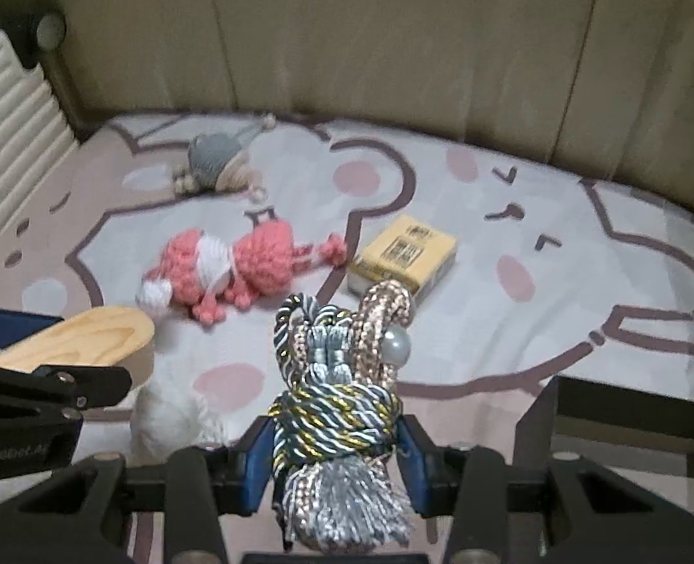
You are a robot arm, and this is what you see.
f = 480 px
Operator: Need depth of the spot at pixel (317,512) from the camera. I need it in inches.
Robot: Around 4.1 inches
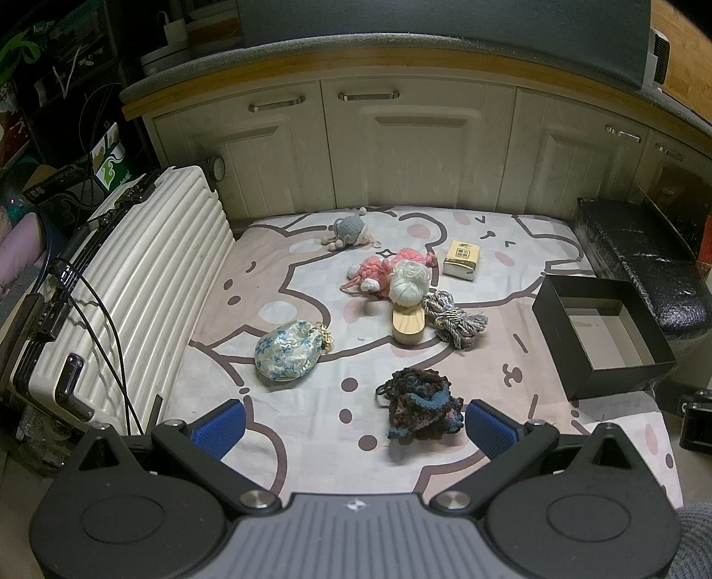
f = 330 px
Operator: Need depth of the spot at pixel (213,73) from the camera. I need it in inches.
Robot: Around 16.9 inches
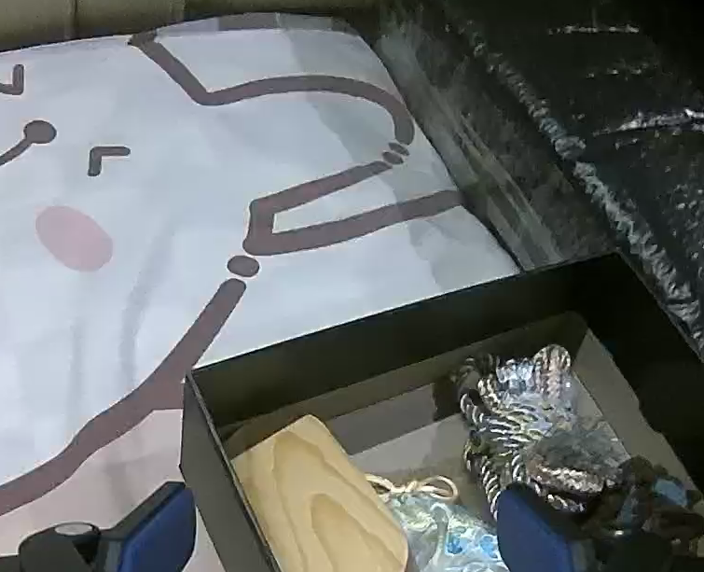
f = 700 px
Operator: Need depth of the spot at pixel (311,217) from the camera. I need it in inches.
Robot: Around 13.5 inches
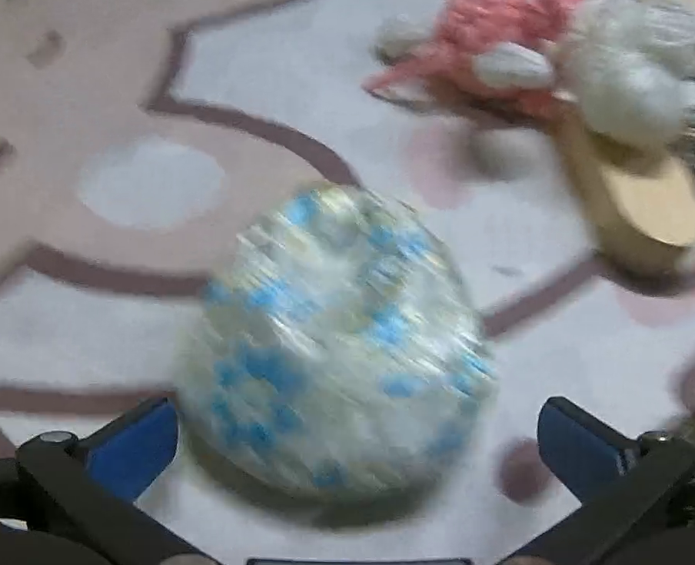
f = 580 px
Operator: Need depth of the spot at pixel (329,33) from the camera. I need it in inches.
Robot: Around 11.3 inches
